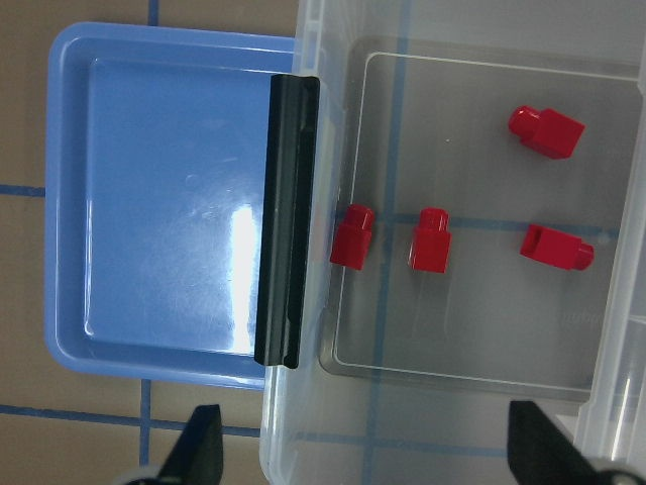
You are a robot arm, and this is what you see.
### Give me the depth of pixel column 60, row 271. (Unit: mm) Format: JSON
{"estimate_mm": 447}

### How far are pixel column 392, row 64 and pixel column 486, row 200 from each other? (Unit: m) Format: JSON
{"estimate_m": 0.156}

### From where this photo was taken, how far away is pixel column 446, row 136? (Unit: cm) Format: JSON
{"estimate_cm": 44.1}

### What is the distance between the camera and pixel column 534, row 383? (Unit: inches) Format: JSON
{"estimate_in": 18.4}

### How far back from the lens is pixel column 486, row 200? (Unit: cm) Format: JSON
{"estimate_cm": 44.8}

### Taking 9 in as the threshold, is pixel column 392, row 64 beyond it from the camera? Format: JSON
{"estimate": true}

